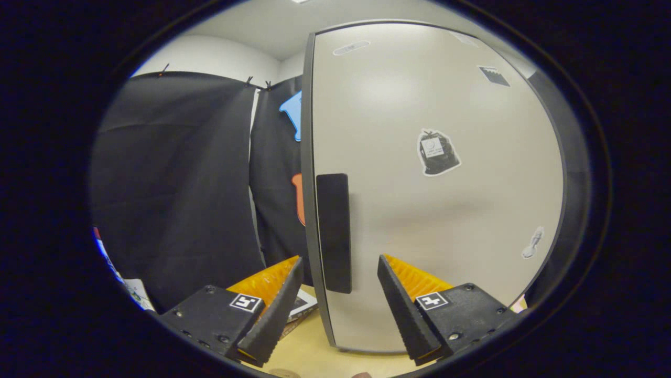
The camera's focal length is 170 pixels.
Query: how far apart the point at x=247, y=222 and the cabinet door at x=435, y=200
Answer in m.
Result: I get 0.915 metres.
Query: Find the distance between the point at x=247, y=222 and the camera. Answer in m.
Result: 0.824 metres from the camera.
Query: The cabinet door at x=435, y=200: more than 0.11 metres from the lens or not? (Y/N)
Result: Y
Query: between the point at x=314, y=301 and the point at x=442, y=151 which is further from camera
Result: I'd go with the point at x=314, y=301.
